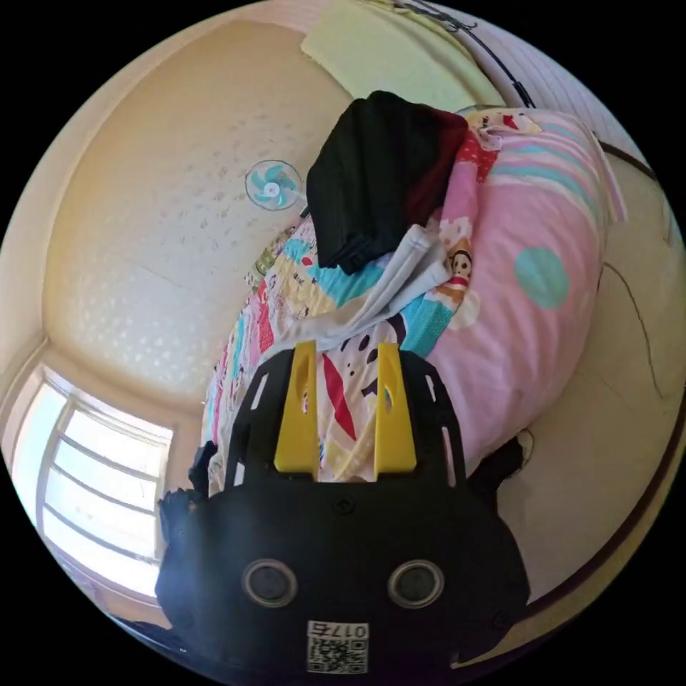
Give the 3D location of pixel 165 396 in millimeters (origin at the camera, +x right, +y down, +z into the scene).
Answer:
(-2016, 518, 1709)

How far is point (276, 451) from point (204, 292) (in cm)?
189.6

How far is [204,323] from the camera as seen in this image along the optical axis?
1576mm

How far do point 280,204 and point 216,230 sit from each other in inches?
22.34

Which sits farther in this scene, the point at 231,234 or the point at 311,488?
the point at 231,234

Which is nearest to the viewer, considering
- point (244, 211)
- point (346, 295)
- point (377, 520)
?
point (377, 520)

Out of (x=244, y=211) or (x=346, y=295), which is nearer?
(x=346, y=295)

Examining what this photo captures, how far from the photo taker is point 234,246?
4.508 ft

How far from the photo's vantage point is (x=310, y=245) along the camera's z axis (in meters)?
0.855

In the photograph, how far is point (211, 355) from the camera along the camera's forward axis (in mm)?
1757

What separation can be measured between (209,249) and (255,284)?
535mm

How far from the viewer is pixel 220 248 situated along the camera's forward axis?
1.332 metres

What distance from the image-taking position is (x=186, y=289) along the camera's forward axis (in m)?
1.370

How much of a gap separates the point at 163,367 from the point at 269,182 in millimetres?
1970

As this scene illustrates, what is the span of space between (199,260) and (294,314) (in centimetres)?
134.5

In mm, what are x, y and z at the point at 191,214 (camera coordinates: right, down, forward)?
(-1198, -1080, 1084)

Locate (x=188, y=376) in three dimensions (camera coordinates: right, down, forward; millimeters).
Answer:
(-1641, 279, 1747)

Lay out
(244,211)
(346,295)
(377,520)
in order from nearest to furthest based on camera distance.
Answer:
(377,520) → (346,295) → (244,211)

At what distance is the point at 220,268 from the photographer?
4.641 ft

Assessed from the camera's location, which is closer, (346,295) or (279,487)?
(279,487)

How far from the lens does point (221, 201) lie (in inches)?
44.60

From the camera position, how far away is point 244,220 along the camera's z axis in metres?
1.291

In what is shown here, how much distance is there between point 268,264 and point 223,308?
63.1 cm
